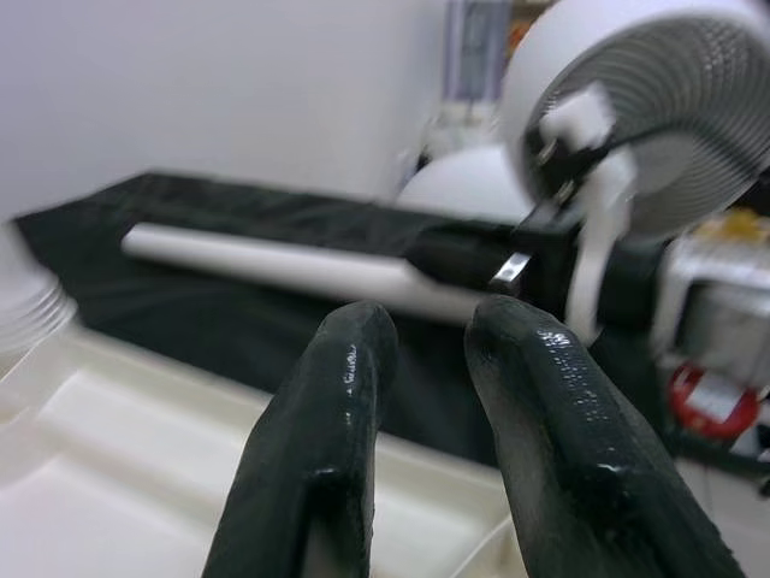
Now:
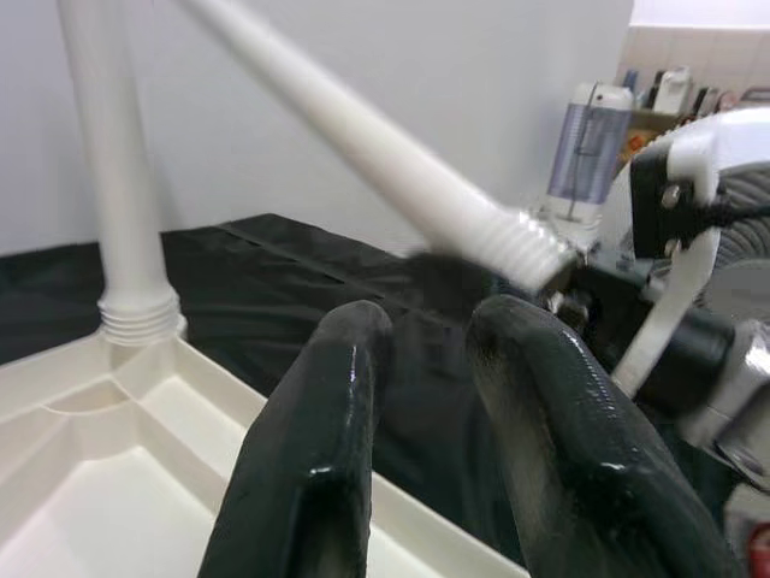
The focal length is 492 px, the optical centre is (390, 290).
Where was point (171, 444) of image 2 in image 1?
[85, 452]
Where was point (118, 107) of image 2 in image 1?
out of view
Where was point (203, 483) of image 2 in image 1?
[134, 483]
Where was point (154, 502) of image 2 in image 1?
[80, 520]
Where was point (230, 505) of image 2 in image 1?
on the gripper
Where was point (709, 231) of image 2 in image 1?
moved
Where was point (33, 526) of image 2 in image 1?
out of view
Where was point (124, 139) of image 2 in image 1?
out of view
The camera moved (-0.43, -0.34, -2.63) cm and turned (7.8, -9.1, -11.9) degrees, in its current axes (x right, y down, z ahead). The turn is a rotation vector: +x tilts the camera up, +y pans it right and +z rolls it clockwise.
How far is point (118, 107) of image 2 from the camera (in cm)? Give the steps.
In image 1: out of view, so can't triangulate
Depth ≈ 27.3 cm
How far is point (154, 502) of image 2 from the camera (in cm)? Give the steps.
In image 1: (80, 520)
Lens distortion: small
With the camera's turn undone = (80, 520) rotated by (-7.8, 9.1, 11.9) degrees = (119, 520)
Parallax in x = 119 − 154 = -35 px
Pixels from centre = 119 − 390 = -271 px
Depth = (focal length × move right − pixels from centre × move ahead) ÷ parallax = (492 × (-0.43) − (-271) × (-2.63)) ÷ (-35) = (-211.56 − 712.73) ÷ (-35) = -924.29 ÷ (-35) = 26.4 cm
